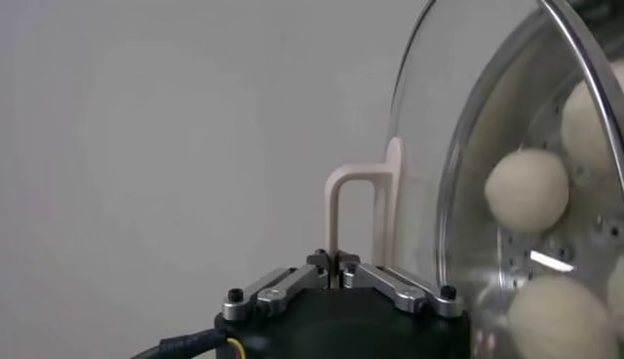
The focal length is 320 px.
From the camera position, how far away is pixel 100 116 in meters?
0.545

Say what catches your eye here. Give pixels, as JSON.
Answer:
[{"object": "lid", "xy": [429, 137]}, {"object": "handle", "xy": [363, 170]}]

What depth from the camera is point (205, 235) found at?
0.591m

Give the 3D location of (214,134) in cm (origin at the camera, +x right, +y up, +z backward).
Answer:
(-17.2, 8.3, -55.0)

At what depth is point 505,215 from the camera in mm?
297

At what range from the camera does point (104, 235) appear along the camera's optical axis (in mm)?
590

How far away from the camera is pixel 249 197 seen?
0.575 meters

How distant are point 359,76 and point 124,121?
407 millimetres

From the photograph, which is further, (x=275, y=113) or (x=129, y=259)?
(x=129, y=259)

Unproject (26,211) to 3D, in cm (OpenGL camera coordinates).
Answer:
(-52.7, -5.2, -57.9)

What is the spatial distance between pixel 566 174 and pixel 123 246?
67.1 centimetres

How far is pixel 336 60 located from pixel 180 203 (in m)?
0.369

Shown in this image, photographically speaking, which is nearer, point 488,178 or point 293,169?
point 488,178

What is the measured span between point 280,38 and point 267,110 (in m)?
0.117

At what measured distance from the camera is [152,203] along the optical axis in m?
0.577

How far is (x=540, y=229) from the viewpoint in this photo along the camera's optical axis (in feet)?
0.947

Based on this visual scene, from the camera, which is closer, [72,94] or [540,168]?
[540,168]

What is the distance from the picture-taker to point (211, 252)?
1.966 feet
